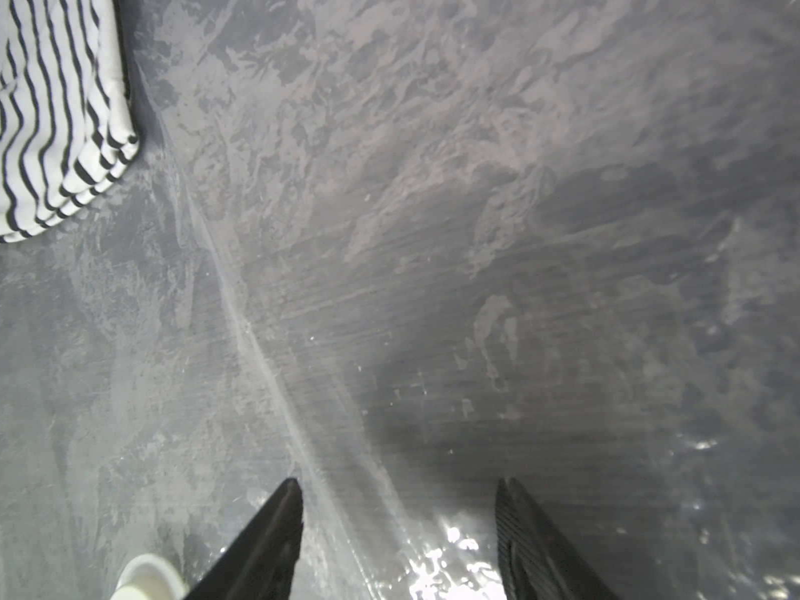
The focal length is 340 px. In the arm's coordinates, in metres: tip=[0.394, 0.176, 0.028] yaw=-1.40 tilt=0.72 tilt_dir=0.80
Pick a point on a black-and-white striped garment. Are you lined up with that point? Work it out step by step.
Black-and-white striped garment: pixel (39, 130)
Going straight down, the gripper lands at: (427, 479)
Offset right in the picture ≈ -0.264 m
Offset up in the picture ≈ 0.164 m
Picture right, in the arm's axes = (cos(yaw), sin(yaw)) = (cos(-1.40), sin(-1.40)) = (0.170, -0.985)
Picture up, in the arm's axes = (-sin(yaw), cos(yaw)) = (0.985, 0.170)
Move = offset right * picture right + offset up * picture up = -0.264 * (0.170, -0.985) + 0.164 * (0.985, 0.170) = (0.117, 0.288) m
New position = tip + move = (0.394, 0.176) + (0.117, 0.288) = (0.511, 0.464) m
Length of the move = sqrt(0.117^2 + 0.288^2) = 0.311 m
Lined up (within 0.02 m)? 0.311 >= 0.02, so no
